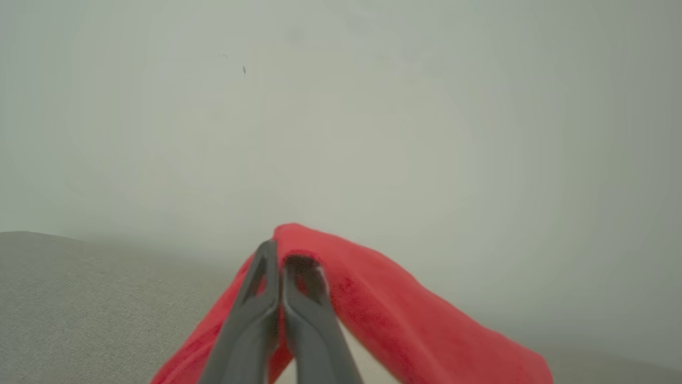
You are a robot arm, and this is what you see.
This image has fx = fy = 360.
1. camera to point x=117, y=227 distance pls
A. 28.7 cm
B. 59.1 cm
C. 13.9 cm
B. 59.1 cm
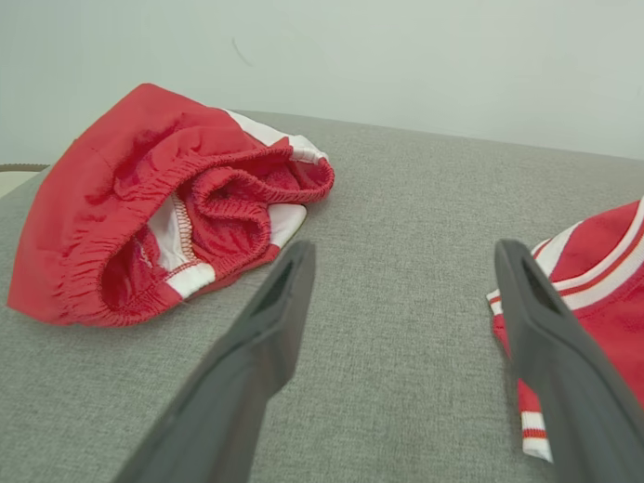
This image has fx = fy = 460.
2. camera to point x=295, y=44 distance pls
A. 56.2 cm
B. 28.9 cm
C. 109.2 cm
A. 56.2 cm
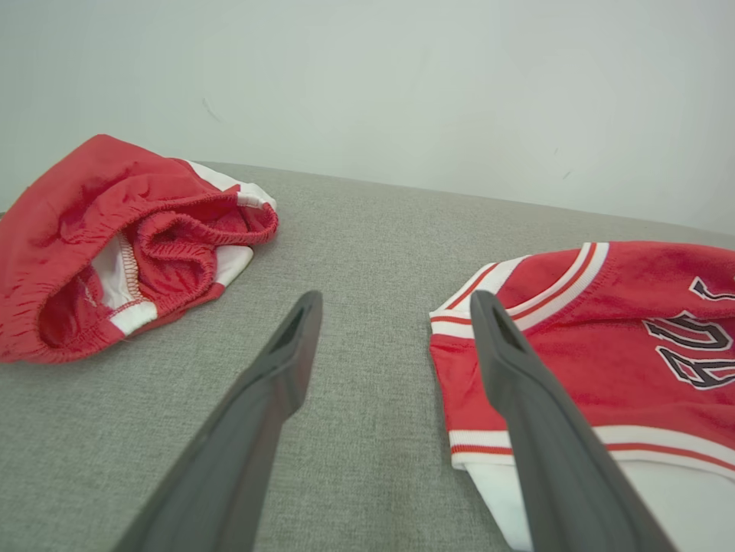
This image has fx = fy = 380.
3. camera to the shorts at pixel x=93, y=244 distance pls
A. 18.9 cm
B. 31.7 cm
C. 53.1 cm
A. 18.9 cm
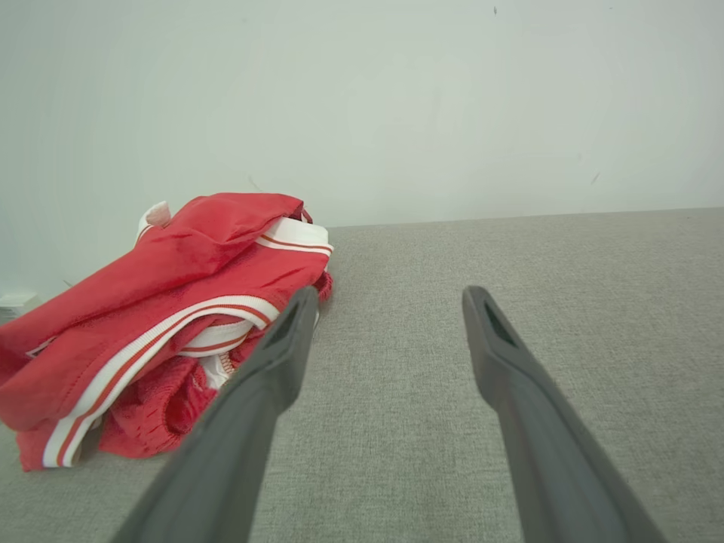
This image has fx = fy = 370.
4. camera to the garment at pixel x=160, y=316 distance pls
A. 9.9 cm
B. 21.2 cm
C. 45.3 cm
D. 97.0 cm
B. 21.2 cm
